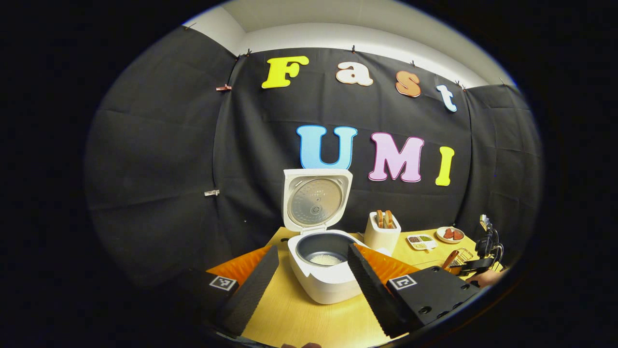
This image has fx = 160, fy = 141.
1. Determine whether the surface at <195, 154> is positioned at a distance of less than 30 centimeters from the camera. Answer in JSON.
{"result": false}
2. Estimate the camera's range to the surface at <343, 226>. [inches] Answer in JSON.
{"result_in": 33.3}
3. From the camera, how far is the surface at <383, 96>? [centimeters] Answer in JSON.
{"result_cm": 73.8}
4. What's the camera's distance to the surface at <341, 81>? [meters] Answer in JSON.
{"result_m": 0.740}
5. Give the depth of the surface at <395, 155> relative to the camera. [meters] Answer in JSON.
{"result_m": 0.782}
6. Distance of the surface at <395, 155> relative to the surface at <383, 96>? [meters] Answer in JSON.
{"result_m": 0.412}
